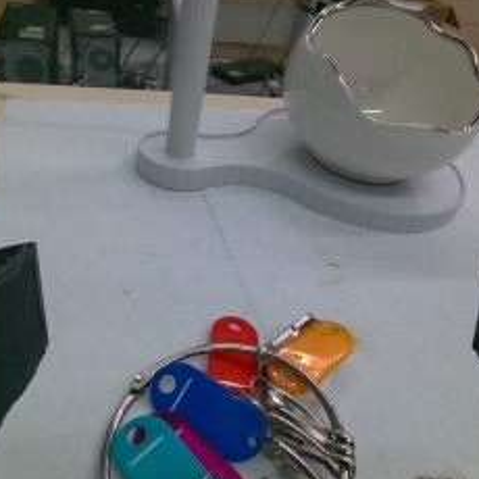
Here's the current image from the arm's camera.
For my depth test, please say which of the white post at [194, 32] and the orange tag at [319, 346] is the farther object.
the white post

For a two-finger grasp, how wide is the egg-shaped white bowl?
about 0.126 m

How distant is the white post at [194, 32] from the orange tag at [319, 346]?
about 0.184 m

